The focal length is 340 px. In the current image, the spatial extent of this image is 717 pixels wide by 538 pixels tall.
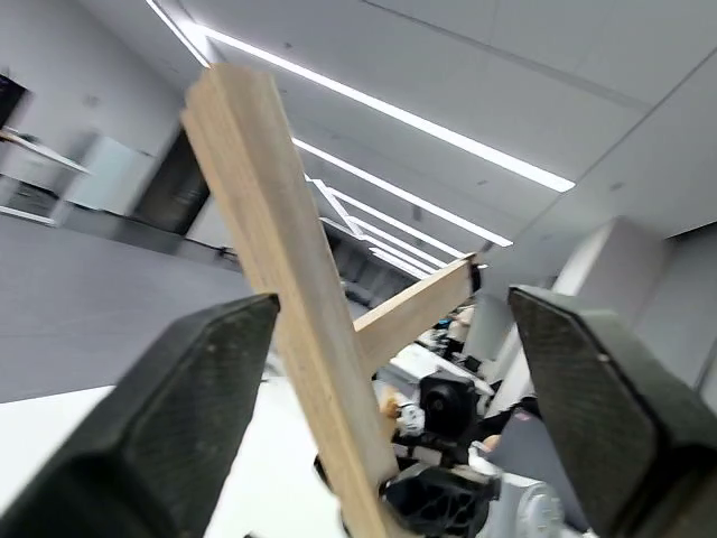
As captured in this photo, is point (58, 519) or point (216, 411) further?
point (216, 411)

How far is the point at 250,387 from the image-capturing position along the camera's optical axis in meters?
0.08

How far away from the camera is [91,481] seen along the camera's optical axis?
45mm

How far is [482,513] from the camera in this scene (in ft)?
0.76

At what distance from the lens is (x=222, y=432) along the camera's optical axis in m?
0.07

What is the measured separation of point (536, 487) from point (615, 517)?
0.28 m

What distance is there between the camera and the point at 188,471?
0.199ft

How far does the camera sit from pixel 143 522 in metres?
0.05

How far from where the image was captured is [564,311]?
2.85 inches

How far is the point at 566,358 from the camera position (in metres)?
0.07

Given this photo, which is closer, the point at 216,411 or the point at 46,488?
the point at 46,488

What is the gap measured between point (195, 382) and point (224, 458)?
2.2cm

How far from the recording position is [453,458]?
0.838 ft

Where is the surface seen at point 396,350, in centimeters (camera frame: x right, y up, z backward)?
(1.2, -4.3, -22.8)

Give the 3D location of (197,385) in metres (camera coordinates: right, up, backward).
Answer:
(-0.033, -0.018, -0.062)

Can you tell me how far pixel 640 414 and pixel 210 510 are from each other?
0.08 m

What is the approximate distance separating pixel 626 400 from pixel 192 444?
7.4 centimetres

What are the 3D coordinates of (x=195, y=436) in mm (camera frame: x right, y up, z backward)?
(-33, -27, -62)
